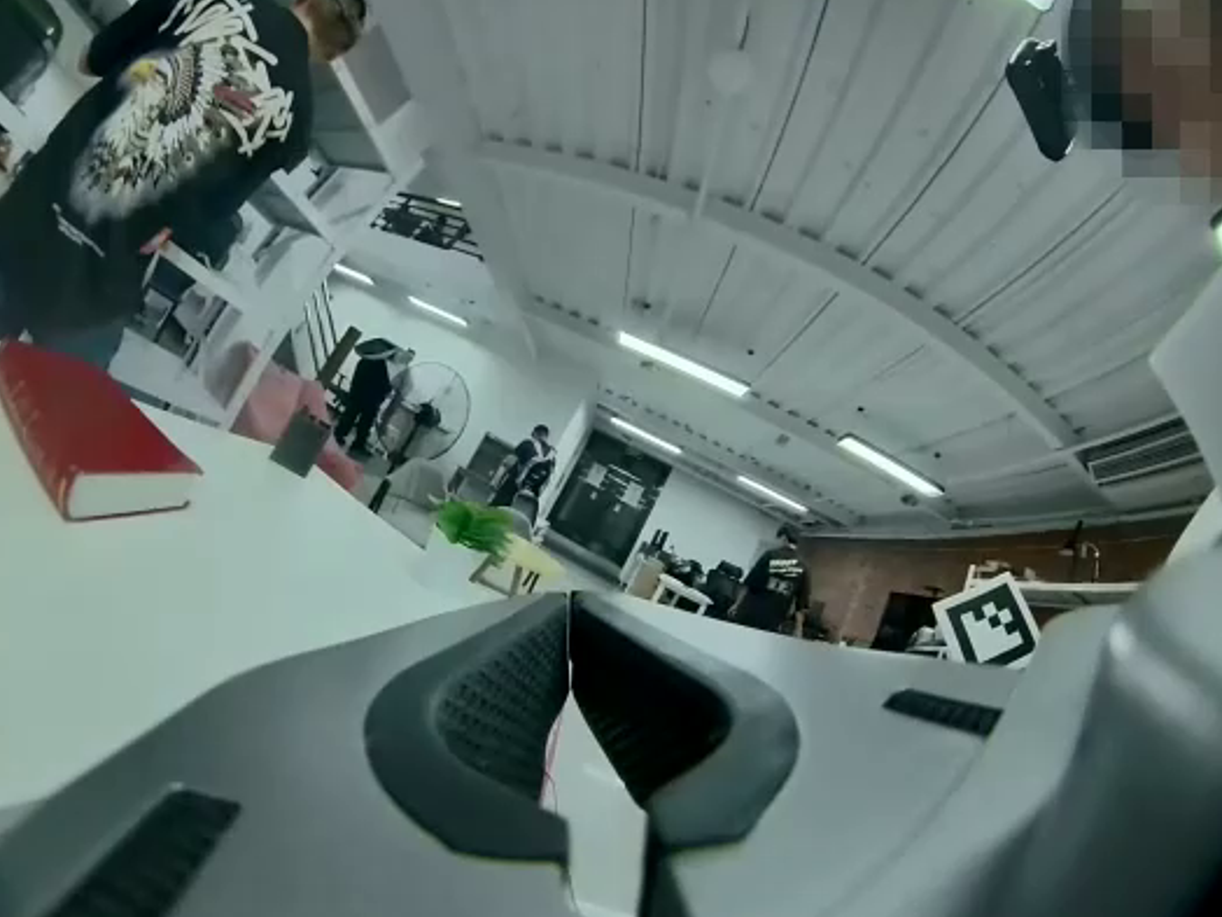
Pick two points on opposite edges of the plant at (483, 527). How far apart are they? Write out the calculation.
Actual size ~ 12.7 cm
Edges: (439, 509), (510, 539)
Size in the image = sqrt((510 - 439)**2 + (539 - 509)**2) = 77 px
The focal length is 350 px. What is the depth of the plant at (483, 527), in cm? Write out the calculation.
Depth = focal length * actual size / size in the image = 350 * 12.7 / 77 = 57.7 cm
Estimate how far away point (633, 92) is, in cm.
144.4
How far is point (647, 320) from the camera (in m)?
3.46
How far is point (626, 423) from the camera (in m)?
4.80
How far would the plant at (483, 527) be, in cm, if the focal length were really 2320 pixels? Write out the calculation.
Depth = focal length * actual size / size in the image = 2320 * 12.7 / 77 = 382.6 cm
